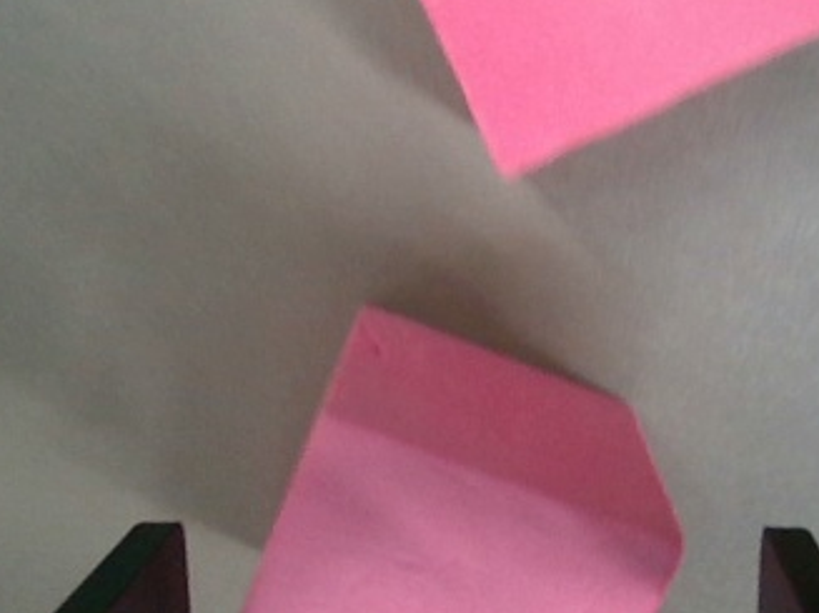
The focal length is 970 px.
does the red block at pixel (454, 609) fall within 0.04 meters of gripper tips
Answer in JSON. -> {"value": true}
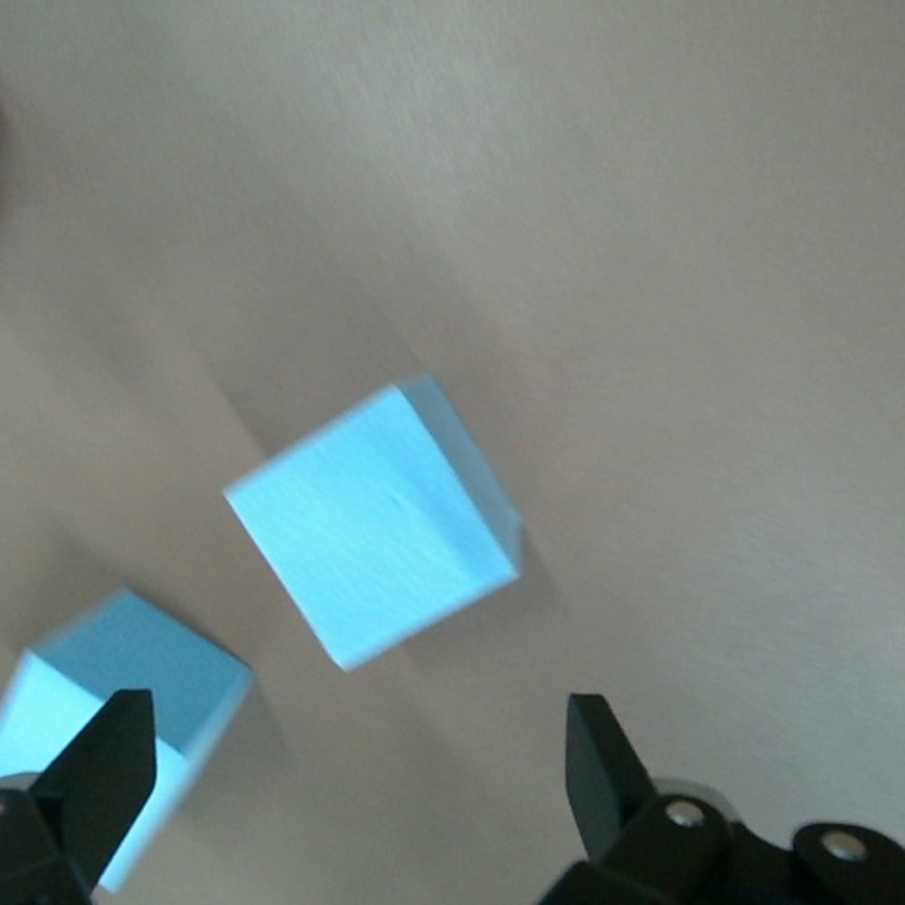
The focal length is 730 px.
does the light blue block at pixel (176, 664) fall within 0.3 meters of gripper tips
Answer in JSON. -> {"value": true}
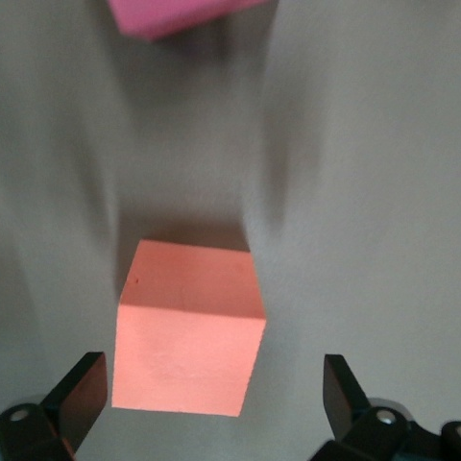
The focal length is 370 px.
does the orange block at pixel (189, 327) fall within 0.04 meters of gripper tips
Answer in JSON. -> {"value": true}
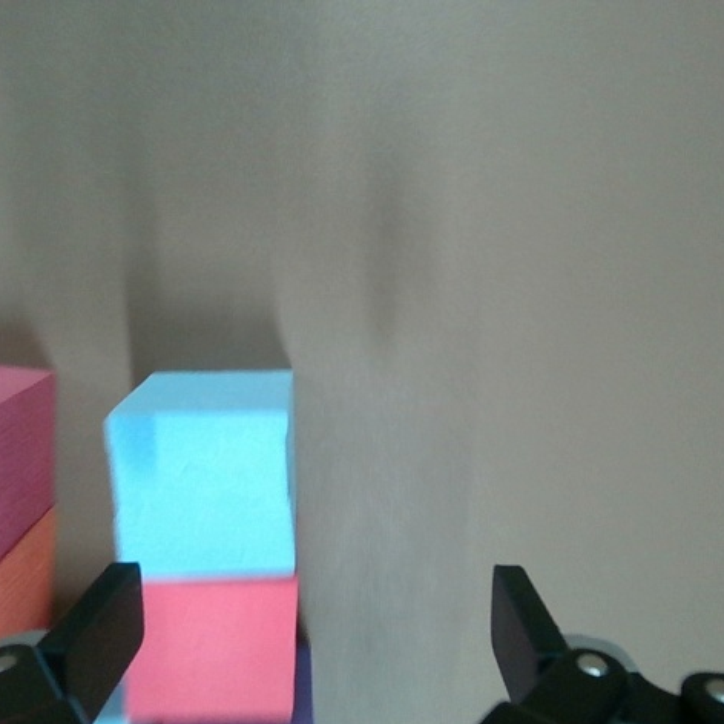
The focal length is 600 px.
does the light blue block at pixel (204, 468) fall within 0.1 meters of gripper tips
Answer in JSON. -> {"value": true}
